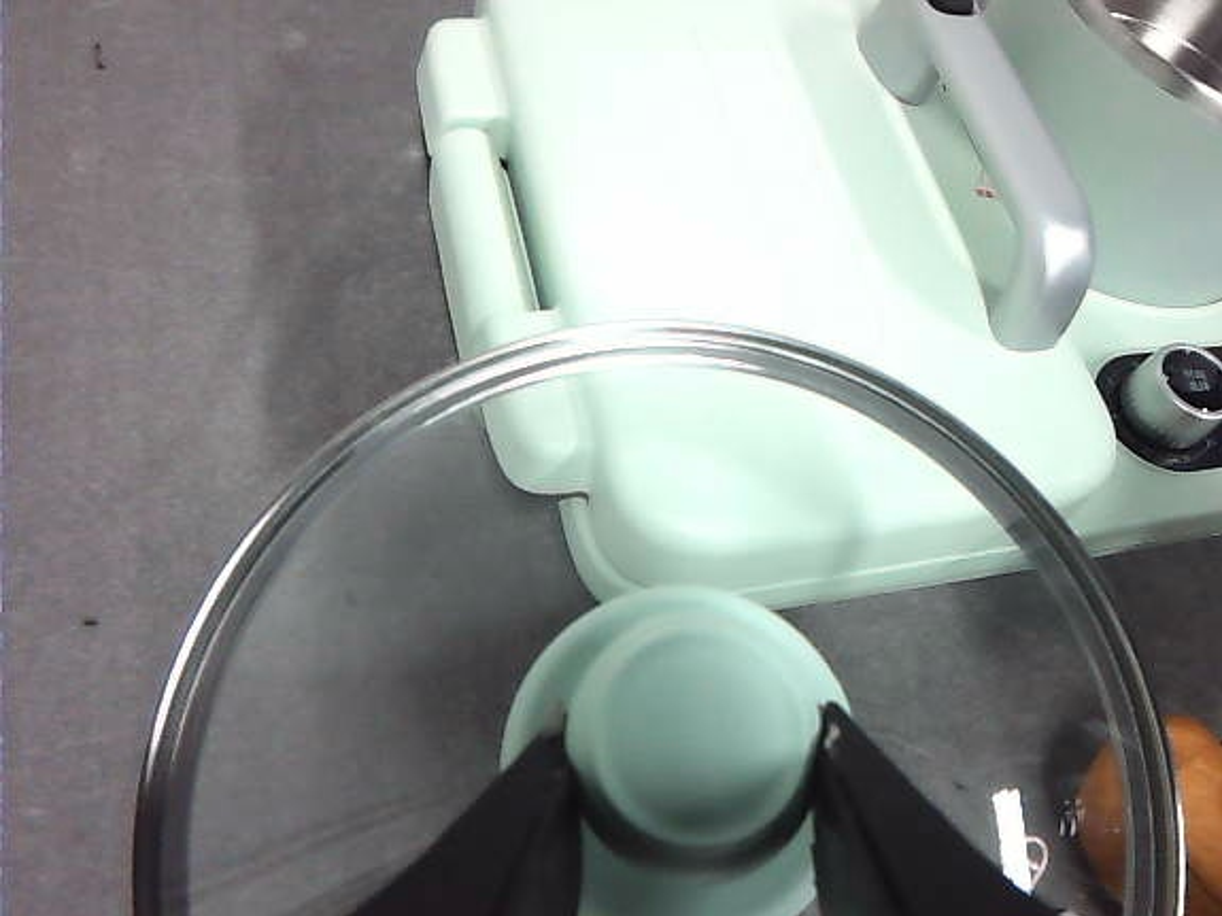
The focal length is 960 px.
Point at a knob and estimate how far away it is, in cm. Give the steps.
Pixel: (1178, 394)
Opposite edges: (1140, 434), (1216, 357)
Size in the image = √((1216 - 1140)² + (434 - 357)²) = 108 px
Physical size ≈ 4.0 cm
Depth = focal length · physical size / size in the image = 960 · 4.0 / 108 = 35.6 cm
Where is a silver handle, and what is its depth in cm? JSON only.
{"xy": [919, 43], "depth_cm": 32.4}
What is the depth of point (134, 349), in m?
0.337
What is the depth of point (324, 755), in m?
0.286
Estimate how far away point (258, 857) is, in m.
0.265
